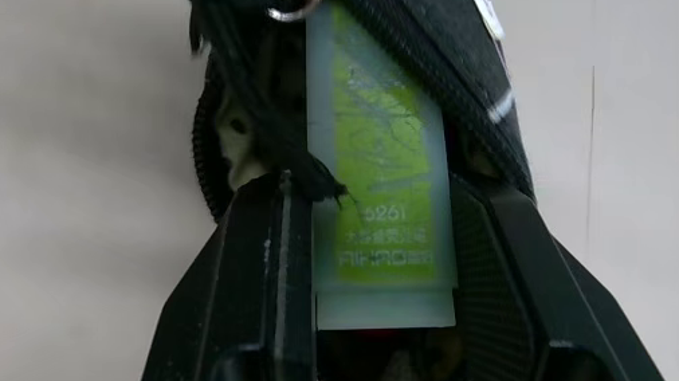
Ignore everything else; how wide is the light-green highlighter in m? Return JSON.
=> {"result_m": 0.019}
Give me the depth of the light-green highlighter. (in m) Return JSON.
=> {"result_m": 0.085}
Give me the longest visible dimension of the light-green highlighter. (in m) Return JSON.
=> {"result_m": 0.047}
